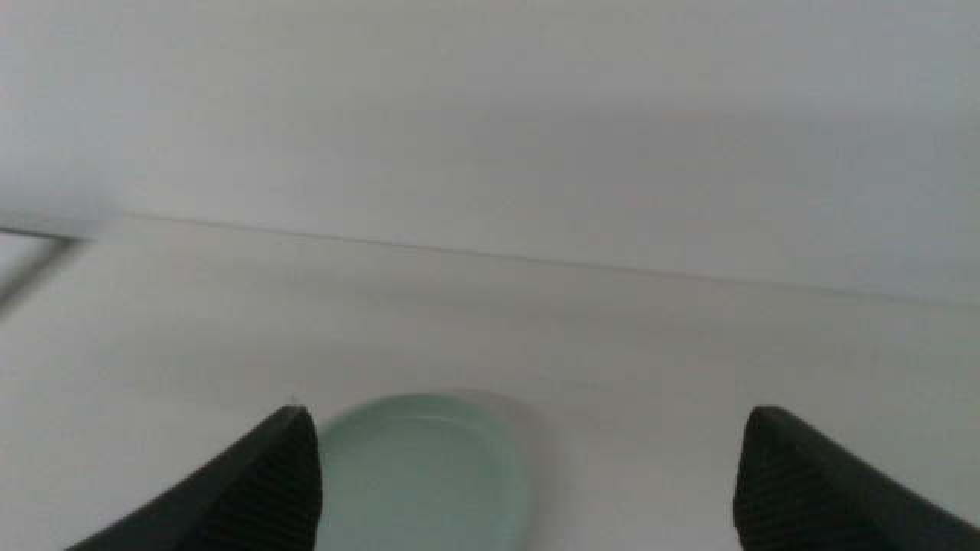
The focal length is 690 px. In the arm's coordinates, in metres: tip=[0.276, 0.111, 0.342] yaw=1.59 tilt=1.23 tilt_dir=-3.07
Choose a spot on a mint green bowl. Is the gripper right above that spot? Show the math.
Mint green bowl: pixel (426, 492)
Going straight down, the gripper lands: below the image
Error right in the image ≈ -0.102 m
Error up in the image ≈ 0.213 m
Image right, in the arm's axes = (cos(yaw), sin(yaw)) = (cos(1.59), sin(1.59)) = (-0.019, 1.000)
Image up, in the arm's axes = (-sin(yaw), cos(yaw)) = (-1.000, -0.019)
Move = error right × image right + error up × image up = -0.102 × (-0.019, 1.000) + 0.213 × (-1.000, -0.019) = (-0.211, -0.106) m
New position = tip + move = (0.276, 0.111) + (-0.211, -0.106) = (0.065, 0.005) m
Distance to move = √((-0.211)² + (-0.106)²) = 0.236 m
Lined up (within 0.02 m)? 0.236 ≥ 0.02, so no
